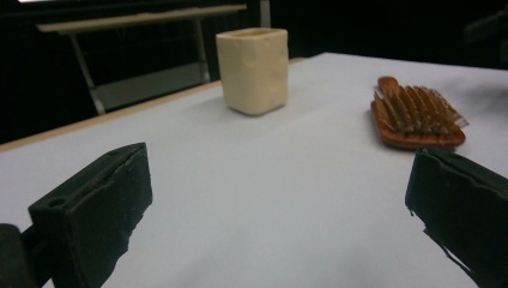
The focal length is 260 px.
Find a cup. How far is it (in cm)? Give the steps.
Location: (252, 71)
Opposite edges: (219, 72), (288, 72)
Size in pixels = 288 - 219 = 69 px
True size ≈ 10.1 cm
Distance from the camera = focal length × true size / size in pixels = 260 × 10.1 / 69 = 38.1 cm
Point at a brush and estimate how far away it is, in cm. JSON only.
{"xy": [415, 117], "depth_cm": 28.4}
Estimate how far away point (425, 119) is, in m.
0.277
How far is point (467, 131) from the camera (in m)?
0.306
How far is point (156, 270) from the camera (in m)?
0.174
